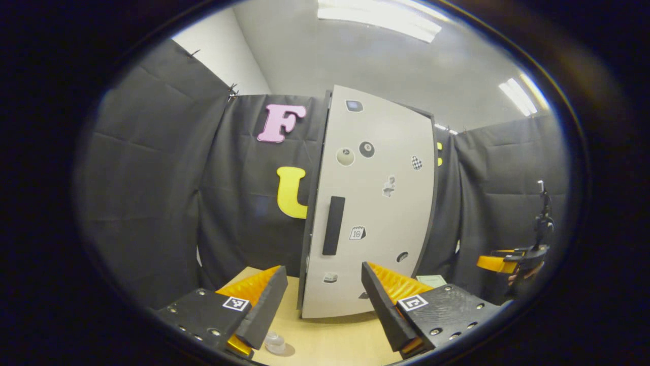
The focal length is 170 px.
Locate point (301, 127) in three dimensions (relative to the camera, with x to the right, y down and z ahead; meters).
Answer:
(-0.088, -0.260, 0.601)

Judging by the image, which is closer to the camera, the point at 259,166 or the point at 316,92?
the point at 259,166

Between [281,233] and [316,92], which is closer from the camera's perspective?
[281,233]

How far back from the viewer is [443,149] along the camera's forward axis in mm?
623

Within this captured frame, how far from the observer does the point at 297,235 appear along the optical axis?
58.3 centimetres

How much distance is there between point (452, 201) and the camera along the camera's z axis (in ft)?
1.985

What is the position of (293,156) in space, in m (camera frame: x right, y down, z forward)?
(-0.115, -0.127, 0.594)

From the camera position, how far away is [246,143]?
0.578 meters

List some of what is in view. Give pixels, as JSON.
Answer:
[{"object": "tabletop", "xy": [330, 345]}, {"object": "small clear bottle", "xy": [274, 343]}, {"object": "cabinet door", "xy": [372, 203]}]

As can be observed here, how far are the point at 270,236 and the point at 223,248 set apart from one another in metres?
0.247

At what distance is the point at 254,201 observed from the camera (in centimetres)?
57.3

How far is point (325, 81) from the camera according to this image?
4.155 ft

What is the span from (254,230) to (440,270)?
962mm

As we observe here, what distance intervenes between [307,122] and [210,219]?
0.613 metres

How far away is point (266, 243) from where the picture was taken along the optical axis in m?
0.572

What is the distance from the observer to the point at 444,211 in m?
0.600

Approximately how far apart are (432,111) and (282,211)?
1709 mm
